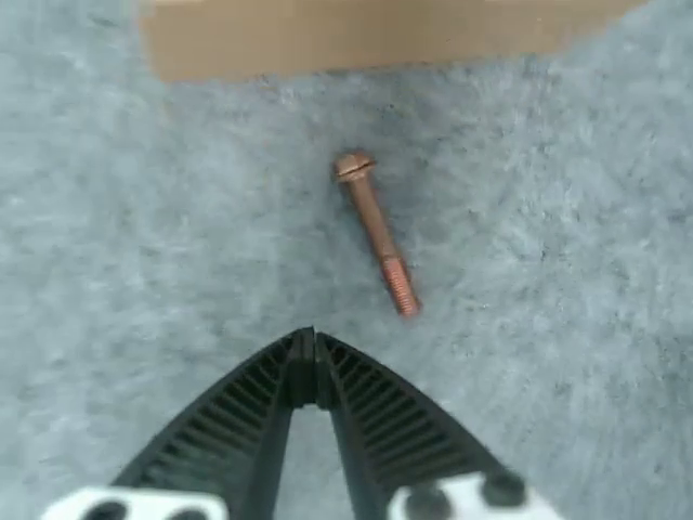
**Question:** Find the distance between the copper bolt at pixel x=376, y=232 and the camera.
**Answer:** It's roughly 0.211m from the lens.

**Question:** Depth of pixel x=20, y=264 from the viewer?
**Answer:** Depth: 0.181m.

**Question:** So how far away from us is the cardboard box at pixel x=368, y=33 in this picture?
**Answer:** Approximately 0.186m.

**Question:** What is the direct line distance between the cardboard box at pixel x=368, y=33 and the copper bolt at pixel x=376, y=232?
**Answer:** It's about 0.078m.

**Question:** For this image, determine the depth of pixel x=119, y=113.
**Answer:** The camera is 0.190m from pixel x=119, y=113.

